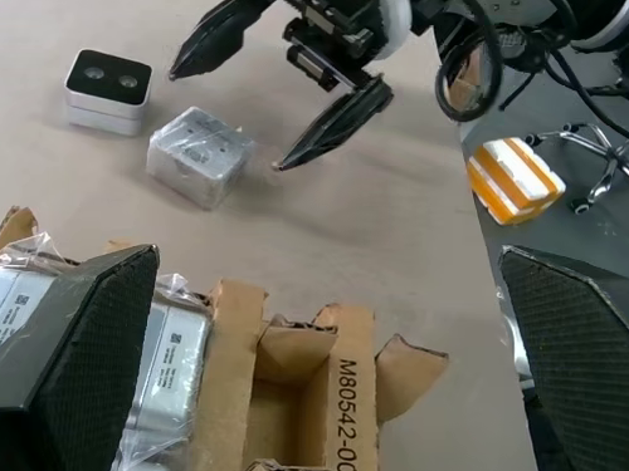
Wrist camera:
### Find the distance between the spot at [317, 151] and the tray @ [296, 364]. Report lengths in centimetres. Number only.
11.5

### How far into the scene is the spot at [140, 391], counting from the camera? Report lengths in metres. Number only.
0.136

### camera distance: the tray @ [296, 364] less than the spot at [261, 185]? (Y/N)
Y.

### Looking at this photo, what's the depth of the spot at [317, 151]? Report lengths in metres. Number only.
0.254

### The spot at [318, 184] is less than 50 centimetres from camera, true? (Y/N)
Y.

